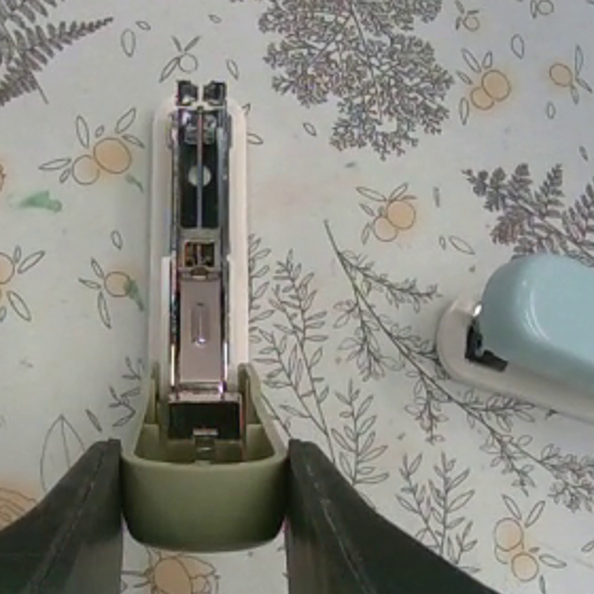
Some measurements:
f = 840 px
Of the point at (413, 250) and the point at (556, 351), the point at (556, 351) is higher.
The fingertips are 0.10 meters off the table.
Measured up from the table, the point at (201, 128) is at 0.03 meters.
